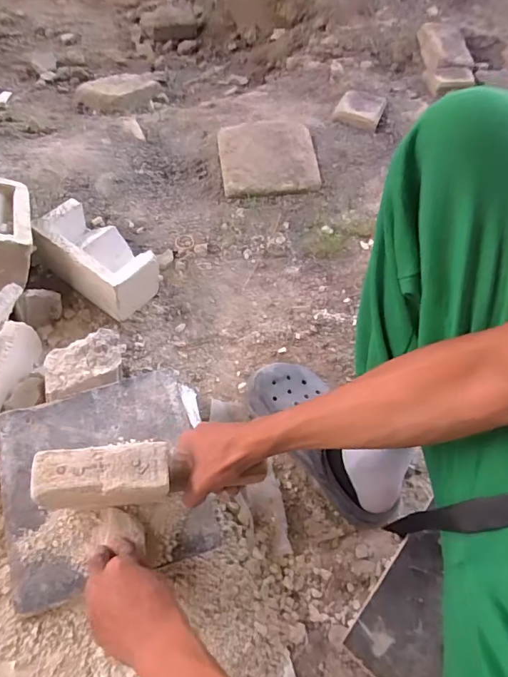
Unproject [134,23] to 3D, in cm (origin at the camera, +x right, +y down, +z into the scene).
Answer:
(-45.3, -117.0, 164.7)

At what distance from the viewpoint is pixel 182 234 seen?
0.87 m

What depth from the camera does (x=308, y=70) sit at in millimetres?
1266

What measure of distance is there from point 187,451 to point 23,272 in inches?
16.15

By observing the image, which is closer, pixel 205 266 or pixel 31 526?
pixel 31 526

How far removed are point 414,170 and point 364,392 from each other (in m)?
0.20

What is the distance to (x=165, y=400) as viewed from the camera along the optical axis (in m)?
0.62

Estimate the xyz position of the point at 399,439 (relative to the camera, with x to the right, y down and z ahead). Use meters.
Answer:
(0.127, 0.091, 0.409)

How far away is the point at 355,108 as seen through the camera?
3.430 feet

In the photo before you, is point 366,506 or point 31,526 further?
point 366,506

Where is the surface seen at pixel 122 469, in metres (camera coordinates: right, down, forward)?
(-0.138, 0.136, 0.454)

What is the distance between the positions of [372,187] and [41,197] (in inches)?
26.60

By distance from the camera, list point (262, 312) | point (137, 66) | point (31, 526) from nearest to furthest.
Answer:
point (31, 526) < point (262, 312) < point (137, 66)

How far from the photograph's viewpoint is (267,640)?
538 mm

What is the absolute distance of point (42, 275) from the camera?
30.84 inches

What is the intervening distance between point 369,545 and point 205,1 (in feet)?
6.12

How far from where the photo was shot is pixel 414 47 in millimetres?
1312

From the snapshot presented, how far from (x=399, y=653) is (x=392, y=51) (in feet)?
4.85

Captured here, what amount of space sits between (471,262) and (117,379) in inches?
18.08

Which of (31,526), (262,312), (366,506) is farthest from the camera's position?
(262,312)

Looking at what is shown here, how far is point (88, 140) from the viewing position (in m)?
0.99

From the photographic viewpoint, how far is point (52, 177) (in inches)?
35.13

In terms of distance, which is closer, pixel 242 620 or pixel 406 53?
pixel 242 620
